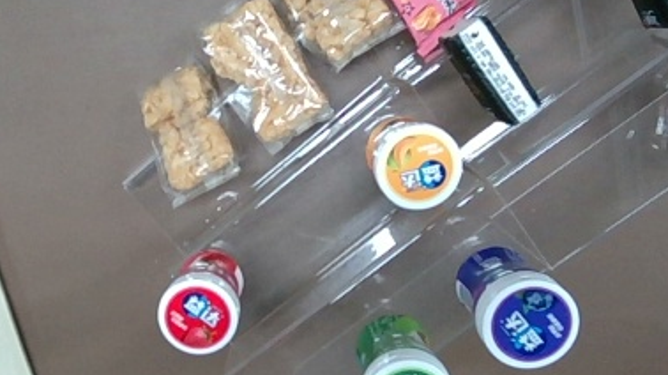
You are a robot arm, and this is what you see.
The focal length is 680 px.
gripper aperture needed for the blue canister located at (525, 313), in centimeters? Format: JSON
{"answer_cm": 5.2}
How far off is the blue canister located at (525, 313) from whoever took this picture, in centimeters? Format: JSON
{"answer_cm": 38.7}
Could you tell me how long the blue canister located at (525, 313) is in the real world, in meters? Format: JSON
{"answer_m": 0.087}
